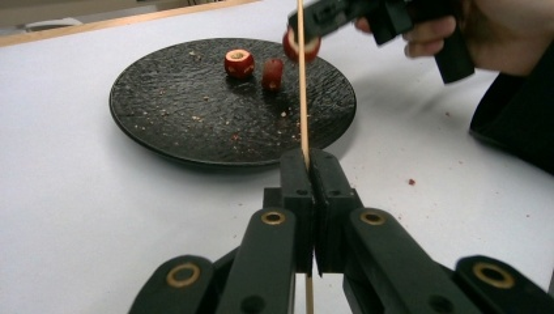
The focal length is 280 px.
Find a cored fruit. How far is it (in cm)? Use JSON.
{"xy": [239, 58], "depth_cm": 28.0}
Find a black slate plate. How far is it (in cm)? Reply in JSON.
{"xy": [204, 117], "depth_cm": 23.3}
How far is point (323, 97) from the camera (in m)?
0.262
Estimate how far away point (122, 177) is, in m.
0.194
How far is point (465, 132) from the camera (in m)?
0.264
